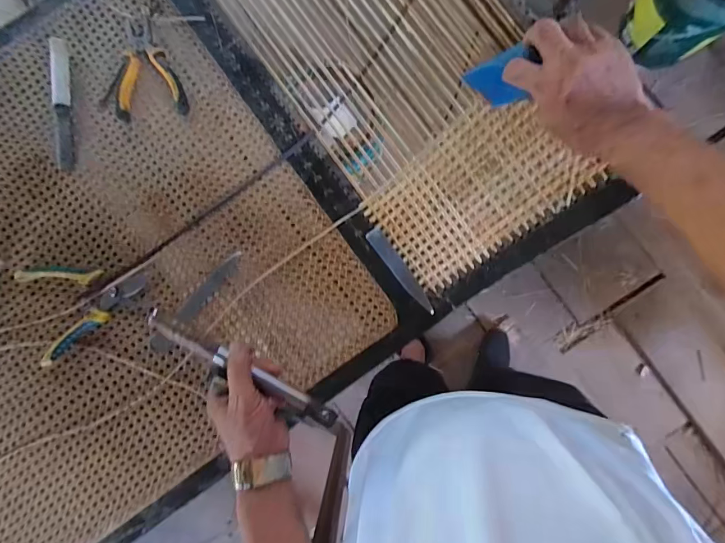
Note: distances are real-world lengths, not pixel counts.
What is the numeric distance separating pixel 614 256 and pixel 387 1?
1.106 metres

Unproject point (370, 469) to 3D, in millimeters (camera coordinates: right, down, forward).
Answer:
(9, 222, 439)

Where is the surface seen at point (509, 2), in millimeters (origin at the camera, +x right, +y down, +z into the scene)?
(168, -307, 448)

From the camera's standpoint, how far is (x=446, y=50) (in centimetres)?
48.9

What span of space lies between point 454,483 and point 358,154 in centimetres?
42.9

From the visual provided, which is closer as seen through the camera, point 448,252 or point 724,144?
point 448,252

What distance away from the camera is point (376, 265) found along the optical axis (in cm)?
56.7

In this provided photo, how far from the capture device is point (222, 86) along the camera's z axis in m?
0.591

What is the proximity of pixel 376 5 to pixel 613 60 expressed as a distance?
306 mm

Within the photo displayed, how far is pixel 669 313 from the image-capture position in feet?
3.977

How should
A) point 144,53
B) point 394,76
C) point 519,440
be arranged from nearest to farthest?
point 519,440 < point 394,76 < point 144,53

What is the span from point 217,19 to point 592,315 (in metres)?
1.293

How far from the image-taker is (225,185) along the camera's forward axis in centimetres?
58.1

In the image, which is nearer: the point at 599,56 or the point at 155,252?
the point at 599,56

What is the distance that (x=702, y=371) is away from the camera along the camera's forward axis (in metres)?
1.198

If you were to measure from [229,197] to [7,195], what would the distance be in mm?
335

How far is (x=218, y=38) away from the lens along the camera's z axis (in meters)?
0.598

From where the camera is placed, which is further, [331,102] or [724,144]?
[724,144]

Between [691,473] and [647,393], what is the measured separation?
28.5 centimetres

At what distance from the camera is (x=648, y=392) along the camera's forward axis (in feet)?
4.047

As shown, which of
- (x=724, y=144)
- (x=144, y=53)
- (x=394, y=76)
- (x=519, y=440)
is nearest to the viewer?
(x=519, y=440)

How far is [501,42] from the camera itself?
1.511ft

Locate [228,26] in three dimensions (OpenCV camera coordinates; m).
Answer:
(-0.204, -0.372, 0.597)
